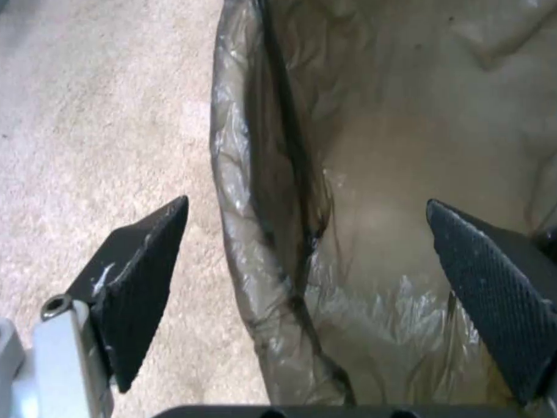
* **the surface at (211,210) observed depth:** 358mm
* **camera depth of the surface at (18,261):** 339mm
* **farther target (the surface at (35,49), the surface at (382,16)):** the surface at (35,49)
